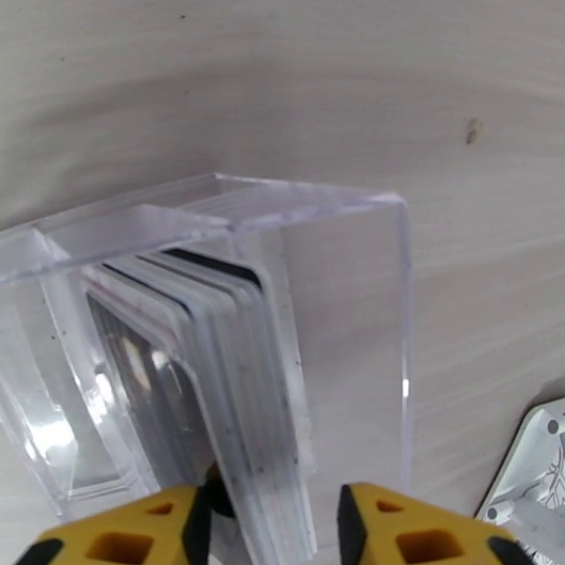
If this photo were rotated a quarter turn clockwise, would the white bracket at (528, 459) end up above or below the credit cards at (226, 380)?
Answer: below
Which of the credit cards at (226, 380) or the white bracket at (528, 459) could the wrist camera touch with a longer straight move?
Answer: the white bracket
Looking from the camera, where would a wedge on the white bracket at (528, 459) stop it from drifting sideways into the credit cards at (226, 380), left or right?
Answer: left
